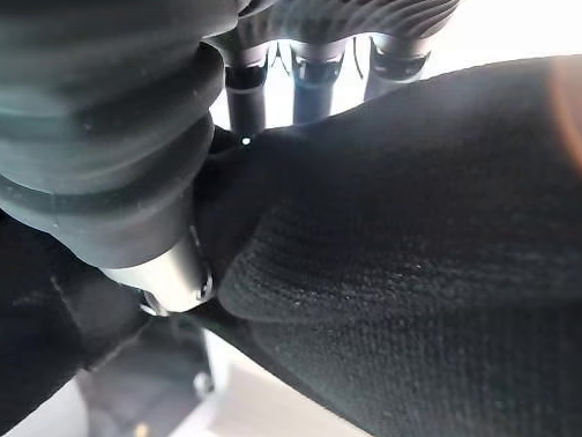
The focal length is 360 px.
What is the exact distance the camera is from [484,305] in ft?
0.21

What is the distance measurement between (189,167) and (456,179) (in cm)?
4.7

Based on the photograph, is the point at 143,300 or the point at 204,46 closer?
the point at 204,46

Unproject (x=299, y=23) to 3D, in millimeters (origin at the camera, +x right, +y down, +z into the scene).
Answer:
(2, -52, 105)

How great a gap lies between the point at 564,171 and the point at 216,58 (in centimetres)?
5.8

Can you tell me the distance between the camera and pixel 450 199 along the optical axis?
0.07 meters

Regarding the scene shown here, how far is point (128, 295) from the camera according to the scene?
0.297 feet

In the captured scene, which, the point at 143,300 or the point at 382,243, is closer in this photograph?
the point at 382,243

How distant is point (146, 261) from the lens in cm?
6.6

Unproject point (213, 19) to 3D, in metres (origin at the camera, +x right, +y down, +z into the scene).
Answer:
(-0.013, -0.034, 0.064)

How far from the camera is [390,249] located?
2.52 inches

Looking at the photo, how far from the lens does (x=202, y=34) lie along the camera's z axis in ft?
0.20

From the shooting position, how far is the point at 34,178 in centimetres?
5.9

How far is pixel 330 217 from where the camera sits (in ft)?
0.22

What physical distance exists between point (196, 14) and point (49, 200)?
4.1 cm

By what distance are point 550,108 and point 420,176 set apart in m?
0.02

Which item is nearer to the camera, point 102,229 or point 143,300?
point 102,229
